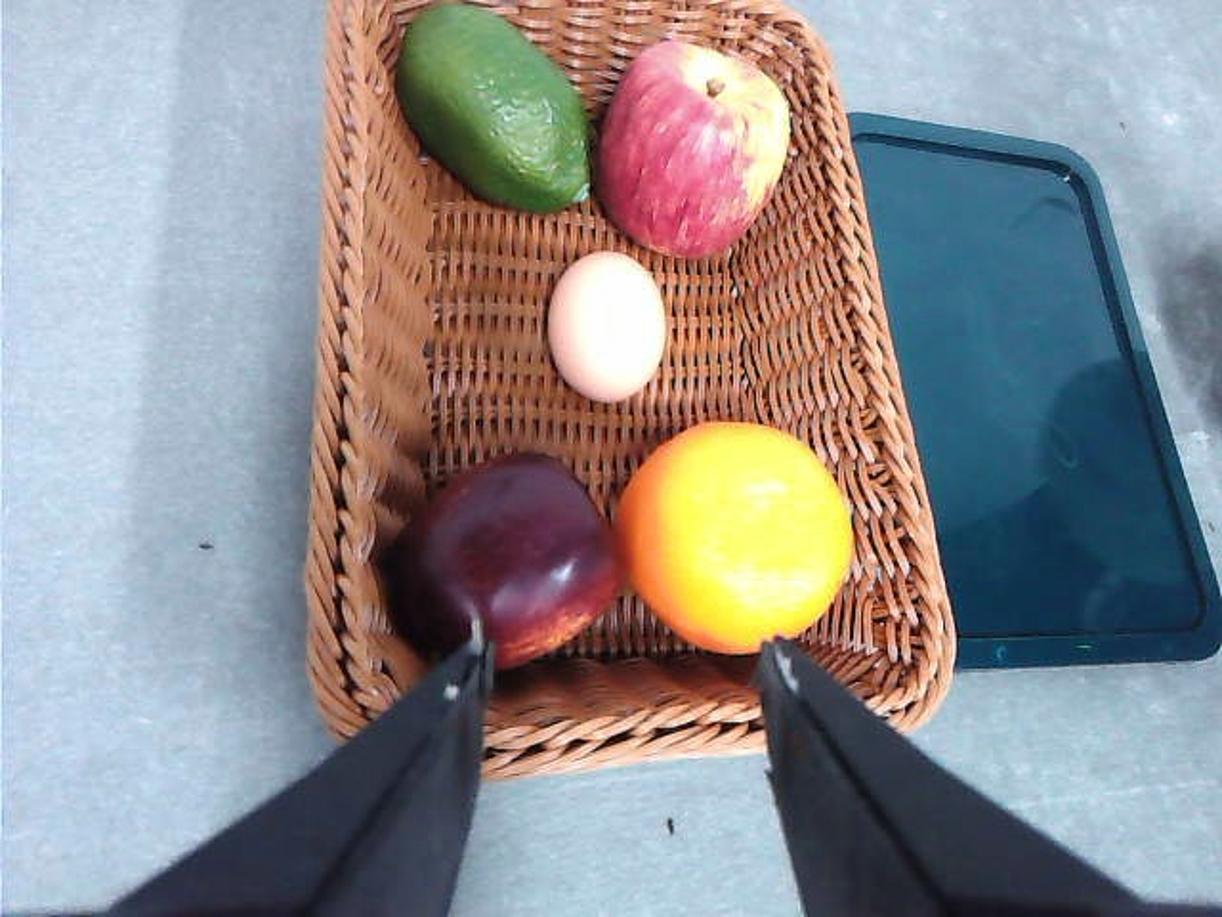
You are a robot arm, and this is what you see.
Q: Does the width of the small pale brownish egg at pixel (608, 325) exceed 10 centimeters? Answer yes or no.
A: No
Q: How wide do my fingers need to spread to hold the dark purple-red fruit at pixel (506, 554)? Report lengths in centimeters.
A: Approx. 6.7 centimeters
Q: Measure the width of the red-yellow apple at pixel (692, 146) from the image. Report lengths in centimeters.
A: Approx. 6.8 centimeters
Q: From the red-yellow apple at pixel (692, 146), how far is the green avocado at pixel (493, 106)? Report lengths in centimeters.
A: Approx. 7.2 centimeters
